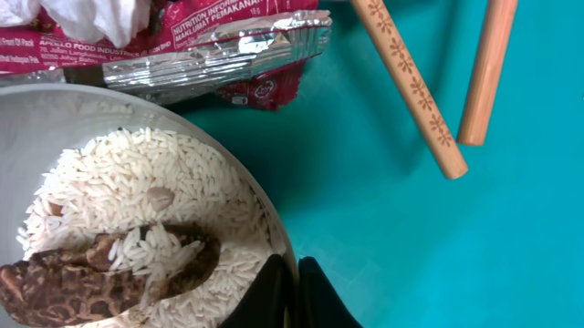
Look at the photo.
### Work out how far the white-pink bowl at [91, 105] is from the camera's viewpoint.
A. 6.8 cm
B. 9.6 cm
B.

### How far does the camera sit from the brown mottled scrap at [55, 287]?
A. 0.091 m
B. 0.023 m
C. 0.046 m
A.

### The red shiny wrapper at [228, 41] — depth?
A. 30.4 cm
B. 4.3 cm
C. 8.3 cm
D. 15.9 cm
C.

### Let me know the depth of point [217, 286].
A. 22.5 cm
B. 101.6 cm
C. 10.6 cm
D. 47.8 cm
C.

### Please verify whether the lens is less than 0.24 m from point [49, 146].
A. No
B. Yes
B.

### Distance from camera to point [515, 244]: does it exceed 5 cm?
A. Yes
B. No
A.

